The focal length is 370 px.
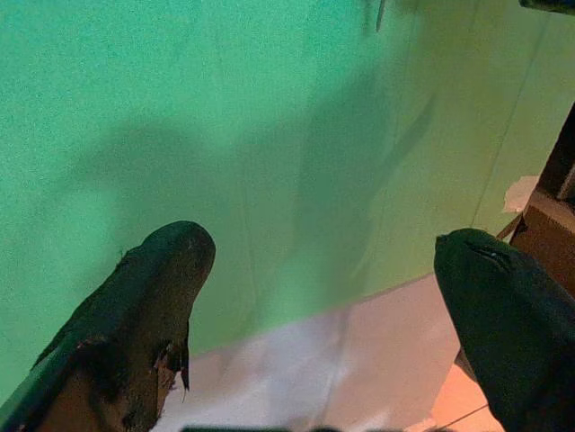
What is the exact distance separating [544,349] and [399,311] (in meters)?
0.37

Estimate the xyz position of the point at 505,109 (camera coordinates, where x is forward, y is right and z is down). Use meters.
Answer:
(0.300, 0.177, -0.087)

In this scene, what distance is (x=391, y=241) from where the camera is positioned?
1.110 ft

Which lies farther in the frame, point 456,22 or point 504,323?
point 456,22

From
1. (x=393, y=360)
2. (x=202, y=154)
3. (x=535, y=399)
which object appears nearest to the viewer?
(x=535, y=399)

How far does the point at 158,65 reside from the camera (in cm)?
18.7

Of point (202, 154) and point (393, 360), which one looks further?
point (393, 360)

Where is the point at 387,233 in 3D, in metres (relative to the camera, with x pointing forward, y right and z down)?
(0.329, 0.087, 0.016)

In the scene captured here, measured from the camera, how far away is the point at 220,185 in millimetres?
239

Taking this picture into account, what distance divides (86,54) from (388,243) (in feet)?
0.88

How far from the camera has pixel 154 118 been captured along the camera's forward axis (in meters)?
0.20

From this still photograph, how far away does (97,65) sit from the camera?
178 mm

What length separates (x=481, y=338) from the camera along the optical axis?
0.08m

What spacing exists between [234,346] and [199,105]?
225 mm

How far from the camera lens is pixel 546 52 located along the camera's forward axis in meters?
0.28

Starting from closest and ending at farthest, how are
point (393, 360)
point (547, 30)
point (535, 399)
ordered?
point (535, 399) < point (547, 30) < point (393, 360)

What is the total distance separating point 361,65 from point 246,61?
7.5cm

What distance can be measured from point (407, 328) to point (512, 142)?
24.3cm

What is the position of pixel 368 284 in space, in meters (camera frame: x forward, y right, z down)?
(0.362, 0.077, 0.069)

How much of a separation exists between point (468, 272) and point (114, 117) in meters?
0.18

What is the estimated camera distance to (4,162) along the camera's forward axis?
7.29 inches

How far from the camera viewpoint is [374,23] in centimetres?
21.9
